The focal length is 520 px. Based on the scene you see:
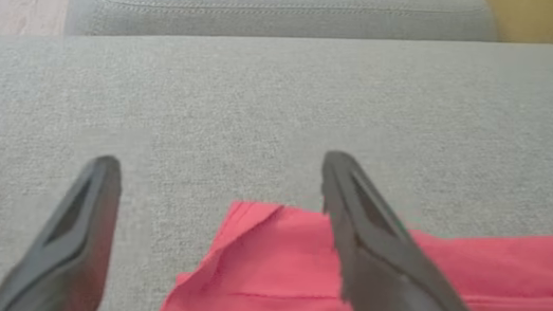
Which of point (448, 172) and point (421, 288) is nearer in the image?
point (421, 288)

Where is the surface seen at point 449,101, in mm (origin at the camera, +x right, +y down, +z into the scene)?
(124, -40, 385)

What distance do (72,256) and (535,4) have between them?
2.529 feet

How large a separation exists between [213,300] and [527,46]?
1.417 ft

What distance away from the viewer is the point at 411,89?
0.393 metres

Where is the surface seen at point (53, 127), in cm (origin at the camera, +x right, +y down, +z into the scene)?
(-13.7, -1.7, 30.4)

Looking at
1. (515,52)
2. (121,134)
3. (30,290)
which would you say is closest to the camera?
(30,290)

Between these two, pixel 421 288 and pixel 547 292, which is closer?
pixel 421 288

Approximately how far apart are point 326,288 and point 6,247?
0.480 feet

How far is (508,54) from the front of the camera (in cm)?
48.1

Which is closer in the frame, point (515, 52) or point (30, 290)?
point (30, 290)

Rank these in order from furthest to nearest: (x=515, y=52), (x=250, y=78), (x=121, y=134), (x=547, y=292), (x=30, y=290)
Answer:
(x=515, y=52) → (x=250, y=78) → (x=121, y=134) → (x=547, y=292) → (x=30, y=290)

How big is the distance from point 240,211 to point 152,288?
5.2 cm

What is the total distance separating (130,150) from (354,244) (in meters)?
0.230

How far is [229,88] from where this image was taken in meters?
0.366

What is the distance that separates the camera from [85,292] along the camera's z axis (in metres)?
0.080

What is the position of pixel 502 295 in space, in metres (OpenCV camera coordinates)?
(0.094, 0.058, 0.230)

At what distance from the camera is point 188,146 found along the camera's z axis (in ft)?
0.995

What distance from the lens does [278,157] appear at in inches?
12.03

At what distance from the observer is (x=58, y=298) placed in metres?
0.073

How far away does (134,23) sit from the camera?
0.573 m

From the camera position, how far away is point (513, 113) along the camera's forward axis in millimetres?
380
